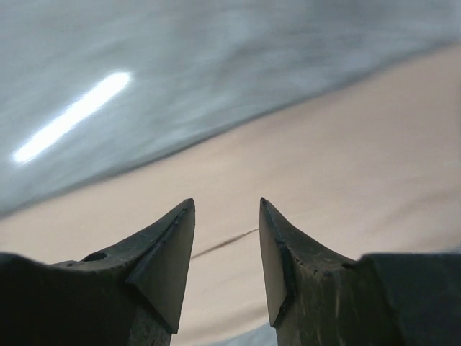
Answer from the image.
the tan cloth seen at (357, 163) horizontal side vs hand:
Right.
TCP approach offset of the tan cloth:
3.5 inches.
